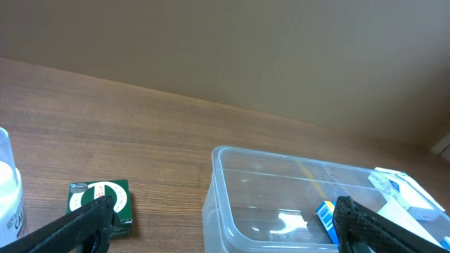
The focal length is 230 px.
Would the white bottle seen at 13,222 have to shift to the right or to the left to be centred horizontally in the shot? right
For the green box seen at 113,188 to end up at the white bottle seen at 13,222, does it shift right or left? left
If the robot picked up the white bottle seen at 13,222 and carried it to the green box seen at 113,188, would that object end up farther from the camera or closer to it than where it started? farther
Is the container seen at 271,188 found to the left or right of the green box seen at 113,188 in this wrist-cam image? right
